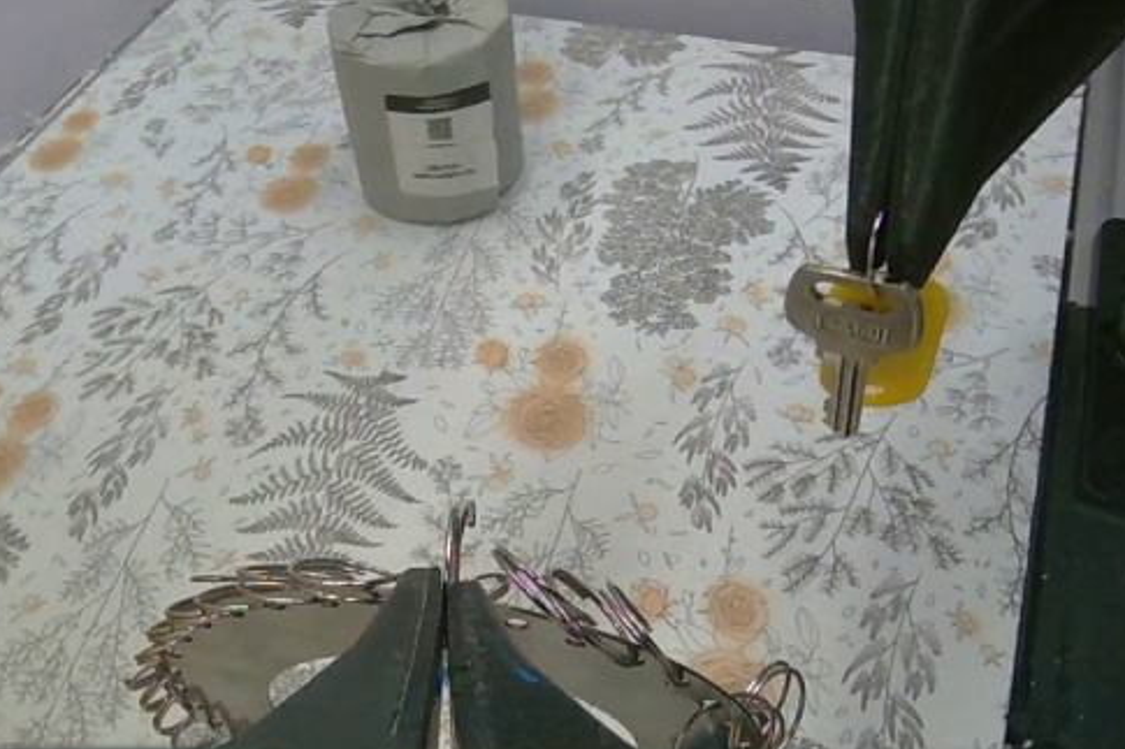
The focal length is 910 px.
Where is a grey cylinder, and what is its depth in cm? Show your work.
Pixel: (421, 38)
Opposite edges: (343, 109), (515, 82)
Size in the image = sqrt((515 - 343)^2 + (109 - 82)^2) = 174 px
Physical size ≈ 10.2 cm
Distance from the camera = focal length * physical size / size in the image = 910 * 10.2 / 174 = 53.3 cm
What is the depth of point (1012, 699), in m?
0.377
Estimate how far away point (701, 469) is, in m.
0.458
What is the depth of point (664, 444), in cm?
46.9
